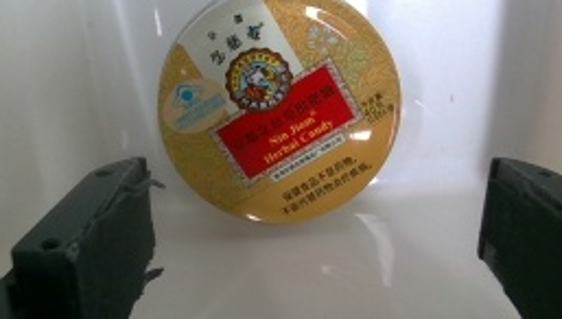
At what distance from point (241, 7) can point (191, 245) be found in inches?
3.53

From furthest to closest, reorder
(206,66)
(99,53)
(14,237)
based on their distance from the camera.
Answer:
(14,237) > (99,53) > (206,66)

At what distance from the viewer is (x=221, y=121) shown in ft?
0.45

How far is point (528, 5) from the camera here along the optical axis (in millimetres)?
157

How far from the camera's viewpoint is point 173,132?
0.14 metres

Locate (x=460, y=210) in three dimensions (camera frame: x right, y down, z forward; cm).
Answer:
(6.8, 2.0, 18.0)

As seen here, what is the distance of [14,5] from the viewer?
0.476 feet

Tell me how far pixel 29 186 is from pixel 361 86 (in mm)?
120

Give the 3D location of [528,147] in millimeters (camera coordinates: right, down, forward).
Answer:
(90, -4, 174)

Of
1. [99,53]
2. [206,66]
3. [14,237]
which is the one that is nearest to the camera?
[206,66]

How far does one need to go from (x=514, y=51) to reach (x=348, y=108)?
6.8 cm

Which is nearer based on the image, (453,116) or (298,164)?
(298,164)

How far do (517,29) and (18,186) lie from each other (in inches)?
7.07

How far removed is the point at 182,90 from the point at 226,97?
0.041 ft

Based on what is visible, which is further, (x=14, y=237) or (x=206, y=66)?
(x=14, y=237)

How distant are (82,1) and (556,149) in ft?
0.56

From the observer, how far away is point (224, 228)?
0.571 ft

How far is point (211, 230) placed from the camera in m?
0.17

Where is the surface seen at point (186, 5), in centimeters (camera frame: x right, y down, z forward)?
(-2.9, -4.8, 14.8)

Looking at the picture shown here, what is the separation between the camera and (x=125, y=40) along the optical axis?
0.15 meters

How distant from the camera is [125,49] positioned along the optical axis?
0.498 feet

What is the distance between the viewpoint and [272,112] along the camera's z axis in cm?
13.6
